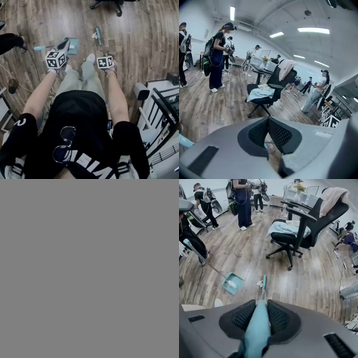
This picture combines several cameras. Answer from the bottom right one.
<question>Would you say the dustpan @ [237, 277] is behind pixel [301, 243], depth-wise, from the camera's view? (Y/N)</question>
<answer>Y</answer>
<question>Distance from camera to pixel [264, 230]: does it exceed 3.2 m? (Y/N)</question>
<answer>N</answer>
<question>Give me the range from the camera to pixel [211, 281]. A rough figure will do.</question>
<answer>Pixel [211, 281] sits about 69 cm away.</answer>
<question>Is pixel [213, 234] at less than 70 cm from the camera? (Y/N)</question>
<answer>N</answer>
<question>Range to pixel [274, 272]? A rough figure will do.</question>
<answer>I'd say 89 cm.</answer>
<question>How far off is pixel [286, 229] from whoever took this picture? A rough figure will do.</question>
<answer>Its depth is about 55 cm.</answer>
